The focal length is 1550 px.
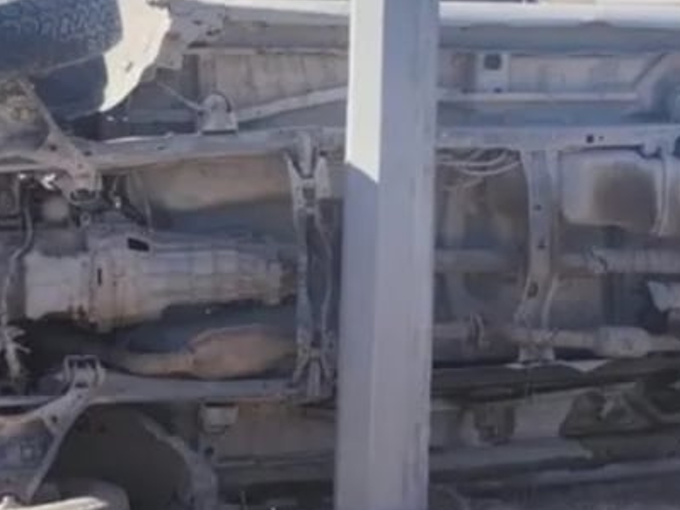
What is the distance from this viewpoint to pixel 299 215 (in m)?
5.28

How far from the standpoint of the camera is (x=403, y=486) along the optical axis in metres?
5.06

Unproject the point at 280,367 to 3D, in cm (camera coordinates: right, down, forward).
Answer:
(-20, 38, 532)

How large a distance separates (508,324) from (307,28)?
128cm

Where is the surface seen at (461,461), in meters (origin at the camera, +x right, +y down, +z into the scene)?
(0.44, 0.75, 5.64)

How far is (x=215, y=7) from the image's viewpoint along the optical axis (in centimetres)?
512

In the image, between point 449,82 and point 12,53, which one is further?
point 449,82

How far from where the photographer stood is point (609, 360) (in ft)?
18.9

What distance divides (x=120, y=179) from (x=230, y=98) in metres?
0.48

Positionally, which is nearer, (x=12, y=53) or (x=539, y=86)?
(x=12, y=53)

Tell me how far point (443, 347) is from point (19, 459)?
1.57 meters

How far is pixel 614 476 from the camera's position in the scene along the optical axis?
19.1ft

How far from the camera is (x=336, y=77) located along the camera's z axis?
5538 millimetres

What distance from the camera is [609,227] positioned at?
18.9 feet

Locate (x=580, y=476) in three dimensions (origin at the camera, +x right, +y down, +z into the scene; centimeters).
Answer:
(89, 82, 576)

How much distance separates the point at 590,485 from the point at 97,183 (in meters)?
2.19

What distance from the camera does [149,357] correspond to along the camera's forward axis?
5.13 m

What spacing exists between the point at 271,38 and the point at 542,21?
3.49 ft

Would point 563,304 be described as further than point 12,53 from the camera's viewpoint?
Yes

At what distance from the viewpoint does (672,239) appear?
5.85 m

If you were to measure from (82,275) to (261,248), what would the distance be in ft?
2.10
